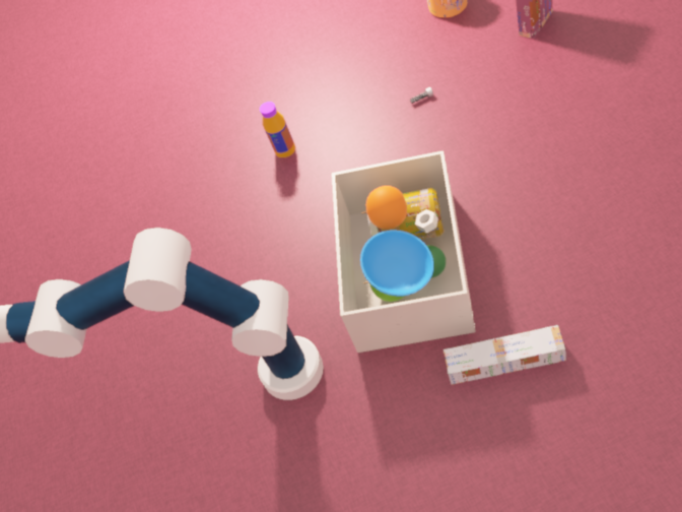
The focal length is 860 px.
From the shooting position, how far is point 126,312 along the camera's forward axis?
5.280 ft

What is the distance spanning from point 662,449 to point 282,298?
1.961 ft

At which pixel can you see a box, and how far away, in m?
(504, 355), 1.328 m

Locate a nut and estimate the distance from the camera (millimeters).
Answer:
(427, 225), 1440 millimeters

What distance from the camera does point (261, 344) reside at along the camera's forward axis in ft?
4.225

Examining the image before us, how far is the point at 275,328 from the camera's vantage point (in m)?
1.264

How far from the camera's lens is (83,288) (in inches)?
48.86

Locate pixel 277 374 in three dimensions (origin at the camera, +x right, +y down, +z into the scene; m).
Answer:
(-0.102, 0.191, 1.394)

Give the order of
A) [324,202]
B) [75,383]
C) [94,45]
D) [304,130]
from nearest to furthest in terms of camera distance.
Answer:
[75,383] → [324,202] → [304,130] → [94,45]

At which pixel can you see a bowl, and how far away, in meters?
[397, 262], 1.425 meters

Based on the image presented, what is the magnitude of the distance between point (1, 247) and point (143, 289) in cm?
75.3

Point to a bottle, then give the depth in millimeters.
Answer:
(277, 130), 1685 millimeters

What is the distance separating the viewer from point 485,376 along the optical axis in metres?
1.352

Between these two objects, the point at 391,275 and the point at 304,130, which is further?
the point at 304,130

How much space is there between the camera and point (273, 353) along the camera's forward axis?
1.307 m

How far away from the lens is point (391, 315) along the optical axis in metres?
1.352

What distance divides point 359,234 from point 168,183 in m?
0.450

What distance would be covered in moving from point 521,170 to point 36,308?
0.870m

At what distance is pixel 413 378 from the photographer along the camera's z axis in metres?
1.386

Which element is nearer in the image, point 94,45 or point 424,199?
point 424,199

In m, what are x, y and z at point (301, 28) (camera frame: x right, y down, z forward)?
(-0.089, -0.519, 1.972)
